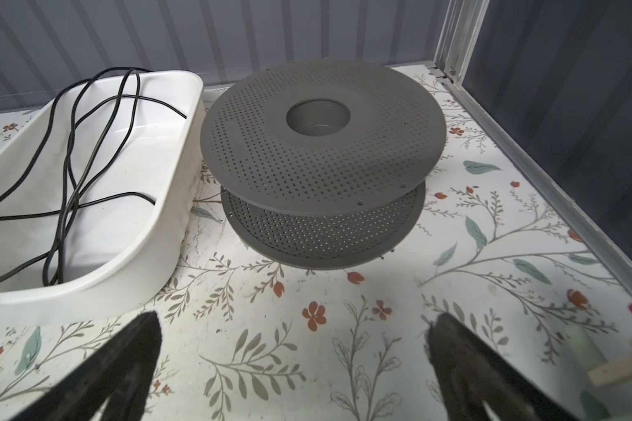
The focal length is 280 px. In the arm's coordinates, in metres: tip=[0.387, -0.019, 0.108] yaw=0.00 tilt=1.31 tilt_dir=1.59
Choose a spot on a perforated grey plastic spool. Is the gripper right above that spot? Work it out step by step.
Perforated grey plastic spool: pixel (336, 242)
Where the gripper would land: (303, 400)
Gap right in the picture: about 0.030 m
Gap up in the picture: about 0.096 m
Picture right, in the arm's axes = (cos(yaw), sin(yaw)) = (cos(0.00), sin(0.00)) = (1.000, 0.000)
Picture up, in the arm's axes = (-sin(yaw), cos(yaw)) = (0.000, 1.000)
Move = gap right * picture right + gap up * picture up = 0.030 * (1.000, 0.000) + 0.096 * (0.000, 1.000) = (0.030, 0.096) m
Target = tip + move = (0.387, -0.019) + (0.030, 0.096) = (0.417, 0.077) m
Distance to move = sqrt(0.030^2 + 0.096^2) = 0.101 m
Lined up (within 0.02 m)? 0.101 >= 0.02, so no
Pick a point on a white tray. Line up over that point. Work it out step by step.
White tray: pixel (115, 223)
Where the gripper would land: (303, 400)
Gap right in the picture: about -0.169 m
Gap up in the picture: about 0.125 m
Picture right, in the arm's axes = (cos(yaw), sin(yaw)) = (cos(0.00), sin(0.00)) = (1.000, 0.000)
Picture up, in the arm's axes = (-sin(yaw), cos(yaw)) = (0.000, 1.000)
Move = gap right * picture right + gap up * picture up = -0.169 * (1.000, 0.000) + 0.125 * (0.000, 1.000) = (-0.169, 0.125) m
Target = tip + move = (0.387, -0.019) + (-0.169, 0.125) = (0.218, 0.106) m
Distance to move = sqrt((-0.169)^2 + 0.125^2) = 0.210 m
Already lined up (within 0.02 m)? 0.210 >= 0.02, so no
